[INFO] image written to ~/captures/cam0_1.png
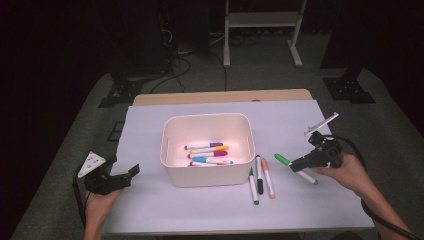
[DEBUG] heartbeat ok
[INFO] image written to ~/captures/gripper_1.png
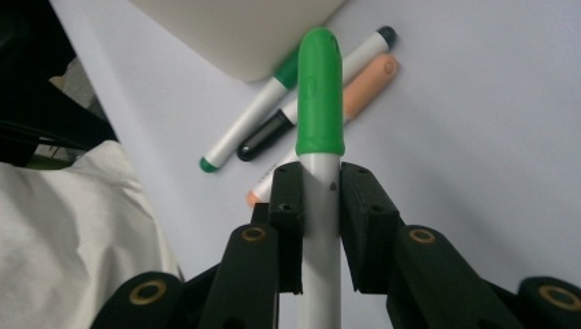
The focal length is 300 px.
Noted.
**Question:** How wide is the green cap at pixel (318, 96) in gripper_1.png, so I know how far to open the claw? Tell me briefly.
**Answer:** About 1.5 centimeters.

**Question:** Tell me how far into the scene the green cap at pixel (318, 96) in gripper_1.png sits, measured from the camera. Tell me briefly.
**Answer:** Somewhere near 9.8 centimeters.

